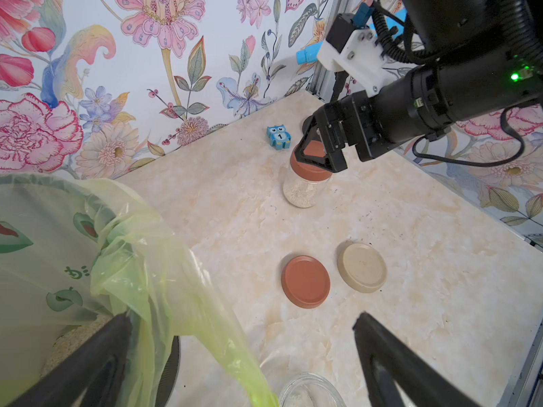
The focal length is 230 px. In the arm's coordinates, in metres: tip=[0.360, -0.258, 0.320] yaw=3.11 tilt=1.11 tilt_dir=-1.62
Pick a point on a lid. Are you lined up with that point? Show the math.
Lid: pixel (304, 276)
Spot straight below the gripper: (240, 346)
Gap right in the picture ≈ 0.117 m
Gap up in the picture ≈ 0.120 m
Picture right, in the arm's axes = (cos(yaw), sin(yaw)) = (cos(3.11), sin(3.11)) = (-1.000, 0.032)
Picture up, in the arm's axes = (-sin(yaw), cos(yaw)) = (-0.032, -1.000)
Move = gap right × picture right + gap up × picture up = 0.117 × (-1.000, 0.032) + 0.120 × (-0.032, -1.000) = (-0.121, -0.116) m
New position = tip + move = (0.360, -0.258) + (-0.121, -0.116) = (0.239, -0.374) m
Length of the move = √((-0.121)² + (-0.116)²) = 0.168 m
Lined up (within 0.02 m)? 0.168 ≥ 0.02, so no
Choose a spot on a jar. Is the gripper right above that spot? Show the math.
Jar: pixel (306, 178)
Spot straight below the gripper: (240, 346)
Gap right in the picture ≈ 0.124 m
Gap up in the picture ≈ 0.262 m
Picture right, in the arm's axes = (cos(yaw), sin(yaw)) = (cos(3.11), sin(3.11)) = (-1.000, 0.032)
Picture up, in the arm's axes = (-sin(yaw), cos(yaw)) = (-0.032, -1.000)
Move = gap right × picture right + gap up × picture up = 0.124 × (-1.000, 0.032) + 0.262 × (-0.032, -1.000) = (-0.132, -0.258) m
New position = tip + move = (0.360, -0.258) + (-0.132, -0.258) = (0.228, -0.516) m
Length of the move = √((-0.132)² + (-0.258)²) = 0.290 m
Lined up (within 0.02 m)? 0.290 ≥ 0.02, so no
